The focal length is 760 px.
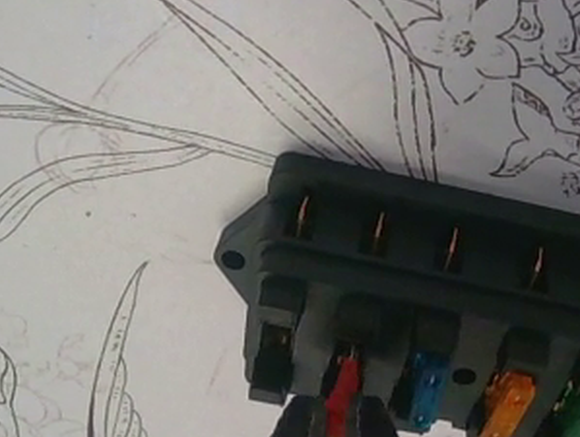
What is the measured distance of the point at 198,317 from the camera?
197mm

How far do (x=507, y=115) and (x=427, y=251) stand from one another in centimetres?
3.0

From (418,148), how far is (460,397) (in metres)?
0.052

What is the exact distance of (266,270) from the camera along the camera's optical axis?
0.146 metres

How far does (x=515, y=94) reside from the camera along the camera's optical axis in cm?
14.3

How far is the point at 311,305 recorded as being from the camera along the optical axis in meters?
0.149

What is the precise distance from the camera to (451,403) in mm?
156

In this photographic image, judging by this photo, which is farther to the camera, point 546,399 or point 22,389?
point 22,389

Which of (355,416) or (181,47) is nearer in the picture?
(355,416)

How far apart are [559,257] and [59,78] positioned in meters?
0.107

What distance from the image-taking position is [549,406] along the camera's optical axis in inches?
5.91

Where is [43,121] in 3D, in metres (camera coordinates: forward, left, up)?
(0.170, 0.052, 0.020)

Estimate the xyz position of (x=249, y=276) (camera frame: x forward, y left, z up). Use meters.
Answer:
(0.172, 0.009, -0.013)

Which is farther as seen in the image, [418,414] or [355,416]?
[418,414]

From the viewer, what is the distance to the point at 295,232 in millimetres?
152

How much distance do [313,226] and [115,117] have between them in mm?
48

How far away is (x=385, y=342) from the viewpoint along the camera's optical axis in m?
0.147

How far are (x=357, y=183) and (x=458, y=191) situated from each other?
2.1 centimetres

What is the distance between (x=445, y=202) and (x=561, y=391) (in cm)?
4.5

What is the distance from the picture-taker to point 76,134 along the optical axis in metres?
0.170

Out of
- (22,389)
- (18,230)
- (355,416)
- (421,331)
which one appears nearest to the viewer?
(355,416)

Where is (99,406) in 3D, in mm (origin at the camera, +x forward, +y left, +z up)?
(230, 57, -57)

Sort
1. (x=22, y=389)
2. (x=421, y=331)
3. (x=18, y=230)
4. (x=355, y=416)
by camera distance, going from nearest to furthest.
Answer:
(x=355, y=416) < (x=421, y=331) < (x=18, y=230) < (x=22, y=389)
